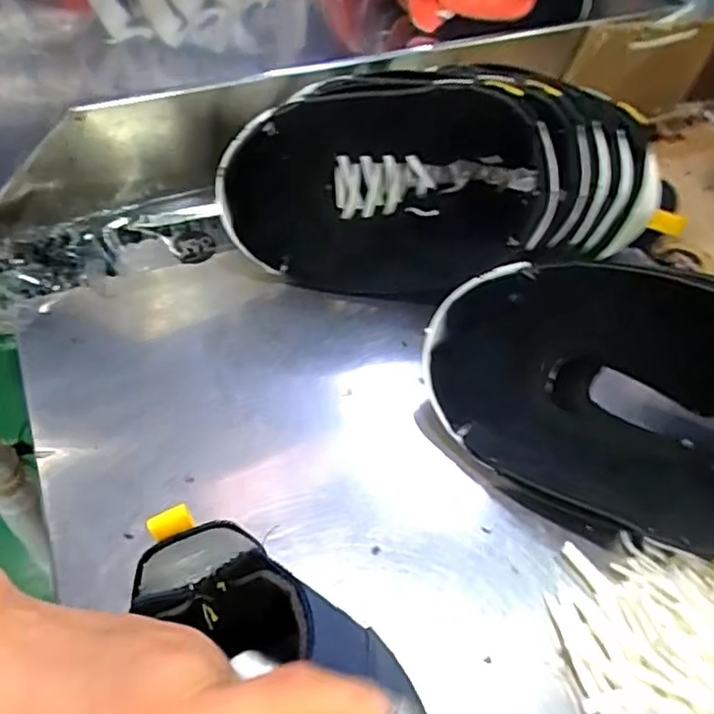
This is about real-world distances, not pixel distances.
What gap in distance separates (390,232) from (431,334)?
0.128 meters

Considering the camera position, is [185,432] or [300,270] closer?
[185,432]

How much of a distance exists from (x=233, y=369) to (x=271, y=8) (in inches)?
37.05

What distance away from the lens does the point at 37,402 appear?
394 millimetres

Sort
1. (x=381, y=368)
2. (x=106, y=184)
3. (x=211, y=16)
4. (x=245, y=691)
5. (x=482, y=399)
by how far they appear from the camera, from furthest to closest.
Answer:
1. (x=211, y=16)
2. (x=106, y=184)
3. (x=381, y=368)
4. (x=482, y=399)
5. (x=245, y=691)

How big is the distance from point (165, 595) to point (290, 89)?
1.185 ft

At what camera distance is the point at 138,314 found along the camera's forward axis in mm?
450

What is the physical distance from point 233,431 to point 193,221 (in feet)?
0.667

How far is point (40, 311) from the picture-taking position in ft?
1.458

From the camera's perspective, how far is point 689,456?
1.224 feet

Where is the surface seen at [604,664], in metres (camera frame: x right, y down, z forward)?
(0.120, 0.149, 0.297)

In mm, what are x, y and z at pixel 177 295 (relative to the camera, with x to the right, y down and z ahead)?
(-136, -47, 465)

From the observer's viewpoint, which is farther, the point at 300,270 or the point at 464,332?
the point at 300,270

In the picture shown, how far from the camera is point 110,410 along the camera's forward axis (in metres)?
0.398

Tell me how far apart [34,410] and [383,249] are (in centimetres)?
27.3

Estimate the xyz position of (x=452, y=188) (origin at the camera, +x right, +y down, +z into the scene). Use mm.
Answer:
(77, -136, 494)

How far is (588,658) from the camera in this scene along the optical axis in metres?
0.300

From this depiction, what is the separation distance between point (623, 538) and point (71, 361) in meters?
0.368

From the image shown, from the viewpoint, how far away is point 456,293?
1.279ft

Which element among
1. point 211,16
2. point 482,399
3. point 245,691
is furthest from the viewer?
point 211,16

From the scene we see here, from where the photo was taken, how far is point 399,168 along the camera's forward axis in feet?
1.562

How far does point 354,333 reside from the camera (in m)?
0.449

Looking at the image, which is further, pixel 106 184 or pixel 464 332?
pixel 106 184
